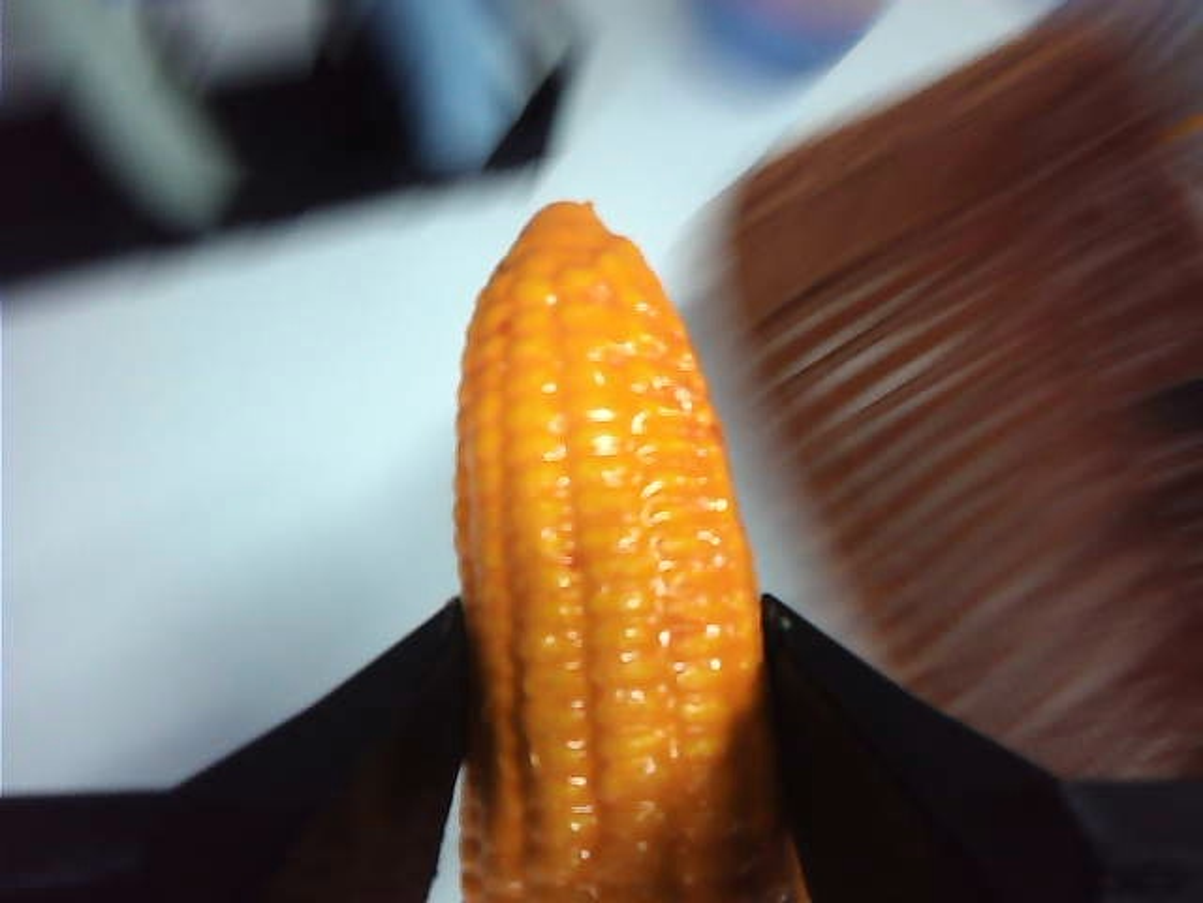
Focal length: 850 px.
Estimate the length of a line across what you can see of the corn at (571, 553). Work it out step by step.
True size ≈ 4.0 cm
Endpoints: (460, 555), (749, 551)
Apparent size = √((749 - 460)² + (555 - 551)²) = 289 px
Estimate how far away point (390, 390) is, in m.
0.442
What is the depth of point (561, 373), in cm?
11.4
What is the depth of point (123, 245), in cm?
42.1
